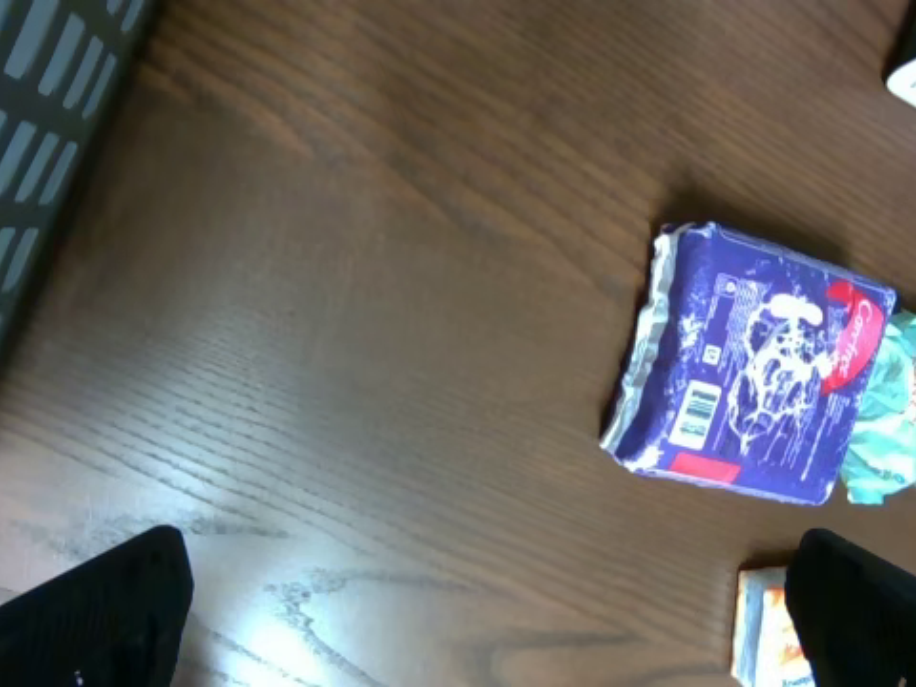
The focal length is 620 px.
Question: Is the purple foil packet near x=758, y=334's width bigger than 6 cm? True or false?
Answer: True

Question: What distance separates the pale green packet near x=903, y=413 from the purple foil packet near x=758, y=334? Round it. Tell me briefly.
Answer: Best guess: 12 cm.

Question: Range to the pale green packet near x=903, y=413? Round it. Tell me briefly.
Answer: Looks like 35 cm.

